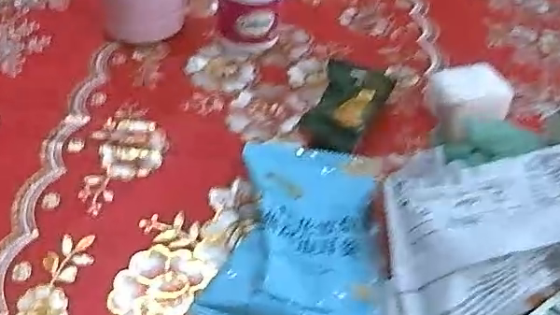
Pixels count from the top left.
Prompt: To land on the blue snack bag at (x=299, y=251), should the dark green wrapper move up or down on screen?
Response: down

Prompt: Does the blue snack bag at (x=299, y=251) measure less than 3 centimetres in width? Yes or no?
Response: no

